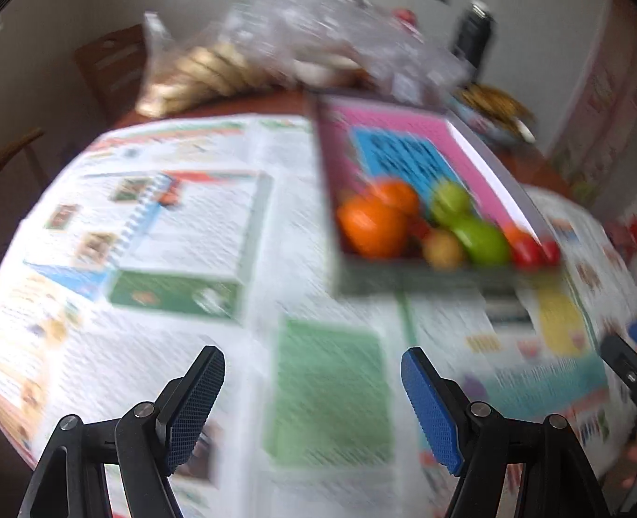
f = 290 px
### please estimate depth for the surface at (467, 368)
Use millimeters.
Approximately 164 mm.

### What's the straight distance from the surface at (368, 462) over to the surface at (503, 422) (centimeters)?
roughly 9.4 cm

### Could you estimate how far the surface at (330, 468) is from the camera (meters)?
Roughly 0.121 m.

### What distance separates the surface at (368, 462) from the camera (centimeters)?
About 12.5 cm from the camera.

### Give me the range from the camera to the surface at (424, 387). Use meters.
0.085 m from the camera.

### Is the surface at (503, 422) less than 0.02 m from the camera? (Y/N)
N

